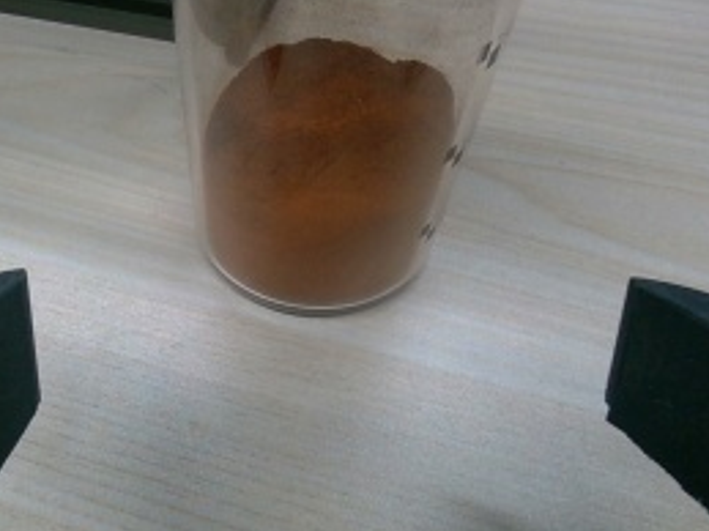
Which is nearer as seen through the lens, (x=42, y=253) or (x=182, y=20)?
(x=182, y=20)

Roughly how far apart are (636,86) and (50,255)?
0.240m

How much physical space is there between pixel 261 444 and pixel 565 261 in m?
0.112

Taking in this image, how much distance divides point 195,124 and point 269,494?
0.291 ft

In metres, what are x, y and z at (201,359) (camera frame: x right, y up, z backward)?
(-0.042, -0.026, -0.158)

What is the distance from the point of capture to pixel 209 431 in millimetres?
146

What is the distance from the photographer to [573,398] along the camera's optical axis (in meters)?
0.167

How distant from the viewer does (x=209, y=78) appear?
12.2 centimetres

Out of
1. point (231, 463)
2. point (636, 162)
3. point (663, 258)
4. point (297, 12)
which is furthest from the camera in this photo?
point (636, 162)

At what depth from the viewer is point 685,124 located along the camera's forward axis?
25.1 cm

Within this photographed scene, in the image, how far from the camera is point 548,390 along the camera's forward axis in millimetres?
168

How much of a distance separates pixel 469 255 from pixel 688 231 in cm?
7.6

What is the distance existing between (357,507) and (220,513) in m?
0.032

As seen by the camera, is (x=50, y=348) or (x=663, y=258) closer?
(x=50, y=348)

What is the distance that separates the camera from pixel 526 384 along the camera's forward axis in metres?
0.168

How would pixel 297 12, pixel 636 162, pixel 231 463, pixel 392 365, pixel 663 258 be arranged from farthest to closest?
1. pixel 636 162
2. pixel 663 258
3. pixel 392 365
4. pixel 231 463
5. pixel 297 12

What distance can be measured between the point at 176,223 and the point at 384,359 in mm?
79

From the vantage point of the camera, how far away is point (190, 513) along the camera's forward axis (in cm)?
13.4

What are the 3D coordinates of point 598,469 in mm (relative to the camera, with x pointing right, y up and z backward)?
(58, -49, -156)

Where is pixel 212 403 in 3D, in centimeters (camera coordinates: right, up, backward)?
(-3.7, -3.6, -15.1)

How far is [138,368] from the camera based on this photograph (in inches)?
6.05

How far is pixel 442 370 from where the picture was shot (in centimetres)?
16.7

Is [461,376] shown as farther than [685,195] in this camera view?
No
